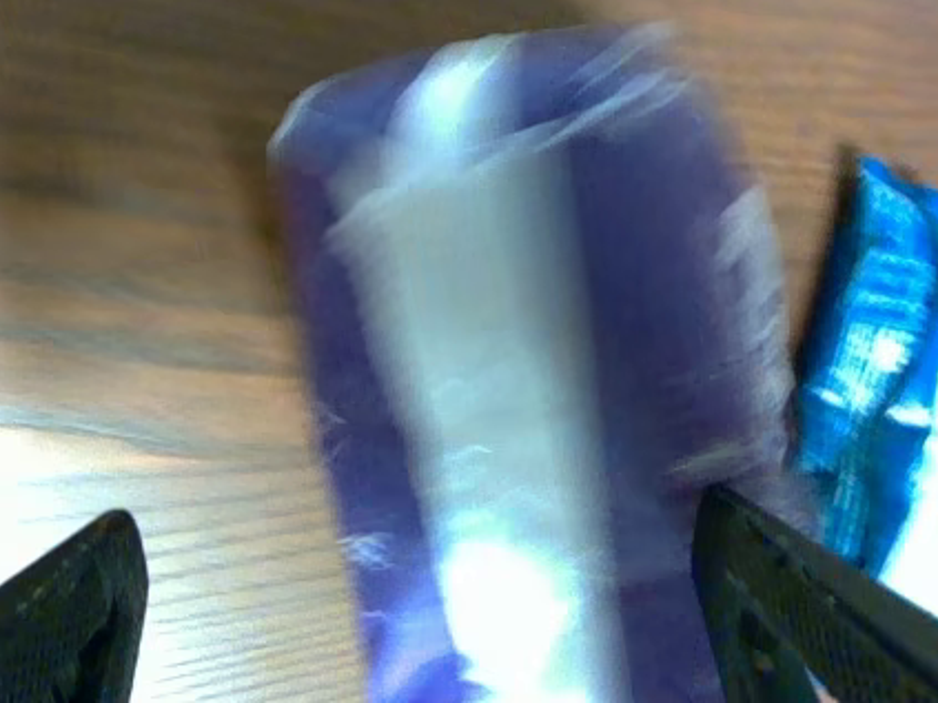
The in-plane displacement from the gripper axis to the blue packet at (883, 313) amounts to 17 cm to the right and 4 cm down.
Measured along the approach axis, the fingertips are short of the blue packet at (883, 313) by 15 cm.
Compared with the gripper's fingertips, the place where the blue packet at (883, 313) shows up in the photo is higher.
